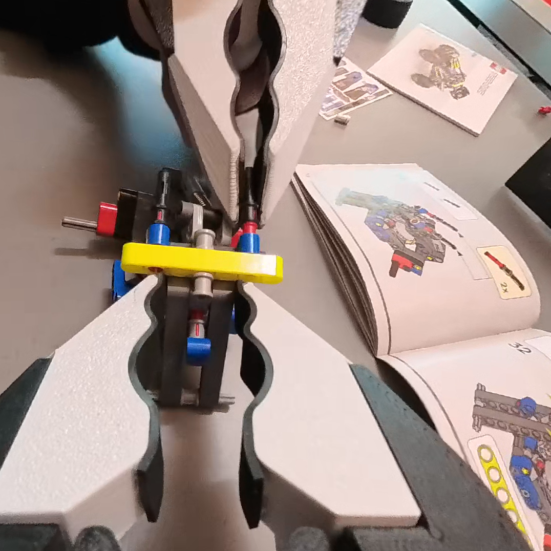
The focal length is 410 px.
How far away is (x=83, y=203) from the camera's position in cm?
20.8

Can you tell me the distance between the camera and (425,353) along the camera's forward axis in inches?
8.59

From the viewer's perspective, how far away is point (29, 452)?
0.06 m

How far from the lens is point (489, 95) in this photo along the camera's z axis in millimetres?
421

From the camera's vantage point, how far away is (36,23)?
0.26 meters

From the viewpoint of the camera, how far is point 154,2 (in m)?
0.15

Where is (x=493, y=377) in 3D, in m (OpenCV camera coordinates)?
(0.097, 0.049, 0.209)

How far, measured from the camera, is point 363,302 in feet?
0.71

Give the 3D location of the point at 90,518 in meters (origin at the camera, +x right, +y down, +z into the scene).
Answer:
(-0.029, 0.038, 0.057)

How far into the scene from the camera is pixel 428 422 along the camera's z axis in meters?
0.20

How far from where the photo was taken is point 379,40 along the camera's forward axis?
1.422ft

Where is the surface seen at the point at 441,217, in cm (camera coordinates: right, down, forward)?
(9.2, -3.1, 27.1)
